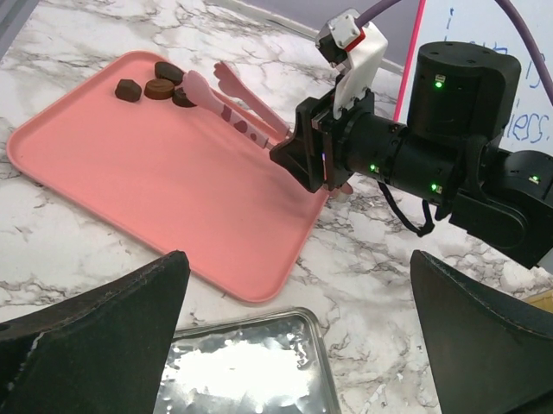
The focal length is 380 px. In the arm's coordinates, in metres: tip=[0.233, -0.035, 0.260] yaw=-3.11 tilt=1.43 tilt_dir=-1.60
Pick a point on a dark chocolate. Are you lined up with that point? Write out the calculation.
Dark chocolate: pixel (128, 90)
Where the gripper would land, going straight down: (204, 360)
Error right in the picture ≈ -0.130 m
Error up in the picture ≈ 0.280 m
Picture right, in the arm's axes = (cos(yaw), sin(yaw)) = (cos(-3.11), sin(-3.11)) = (-1.000, -0.032)
Picture up, in the arm's axes = (-sin(yaw), cos(yaw)) = (0.032, -1.000)
Move = error right * picture right + error up * picture up = -0.130 * (-1.000, -0.032) + 0.280 * (0.032, -1.000) = (0.139, -0.276) m
Goal = tip + move = (0.233, -0.035) + (0.139, -0.276) = (0.372, -0.311) m
Length of the move = sqrt(0.139^2 + (-0.276)^2) = 0.309 m
Lined up (within 0.02 m)? 0.309 >= 0.02, so no
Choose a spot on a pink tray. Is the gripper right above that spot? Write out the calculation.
Pink tray: pixel (146, 159)
Where the gripper would land, going straight down: (204, 360)
Error right in the picture ≈ -0.094 m
Error up in the picture ≈ 0.204 m
Picture right, in the arm's axes = (cos(yaw), sin(yaw)) = (cos(-3.11), sin(-3.11)) = (-1.000, -0.032)
Picture up, in the arm's axes = (-sin(yaw), cos(yaw)) = (0.032, -1.000)
Move = error right * picture right + error up * picture up = -0.094 * (-1.000, -0.032) + 0.204 * (0.032, -1.000) = (0.101, -0.201) m
Goal = tip + move = (0.233, -0.035) + (0.101, -0.201) = (0.334, -0.236) m
Length of the move = sqrt(0.101^2 + (-0.201)^2) = 0.225 m
Lined up (within 0.02 m)? 0.225 >= 0.02, so no
